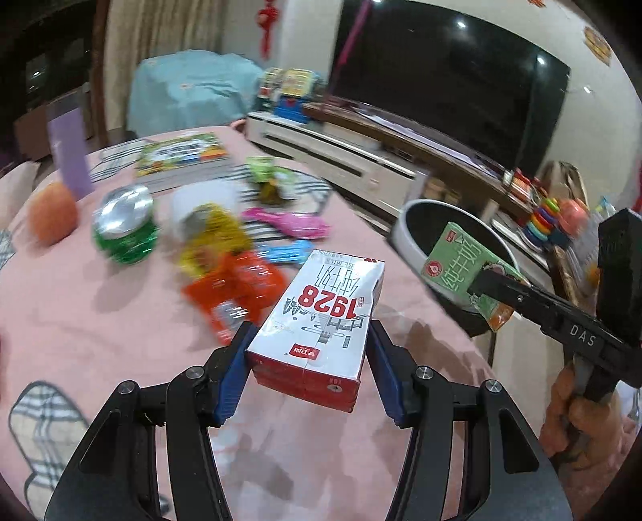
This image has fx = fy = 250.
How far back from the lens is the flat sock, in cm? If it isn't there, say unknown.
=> unknown
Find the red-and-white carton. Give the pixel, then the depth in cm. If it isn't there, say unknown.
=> 322,316, 11.0 cm
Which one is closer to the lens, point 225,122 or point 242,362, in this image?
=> Point 242,362.
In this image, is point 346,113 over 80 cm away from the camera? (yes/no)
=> Yes.
